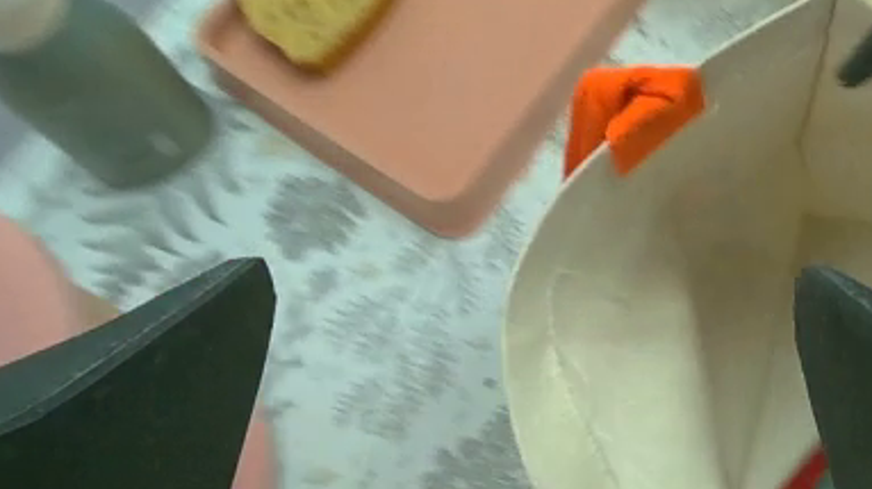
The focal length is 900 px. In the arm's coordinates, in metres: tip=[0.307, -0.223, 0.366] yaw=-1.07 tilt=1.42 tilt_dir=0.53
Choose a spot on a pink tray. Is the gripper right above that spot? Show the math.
Pink tray: at (436, 112)
Where the gripper would land: (599, 465)
Error right in the image ≈ -0.109 m
Error up in the image ≈ 0.255 m
Image right, in the arm's axes = (cos(yaw), sin(yaw)) = (cos(-1.07), sin(-1.07)) = (0.480, -0.877)
Image up, in the arm's axes = (-sin(yaw), cos(yaw)) = (0.877, 0.480)
Move = error right × image right + error up × image up = -0.109 × (0.480, -0.877) + 0.255 × (0.877, 0.480) = (0.171, 0.218) m
New position = tip + move = (0.307, -0.223) + (0.171, 0.218) = (0.478, -0.005) m
Distance to move = √(0.171² + 0.218²) = 0.277 m
Lined up (within 0.02 m)? 0.277 ≥ 0.02, so no
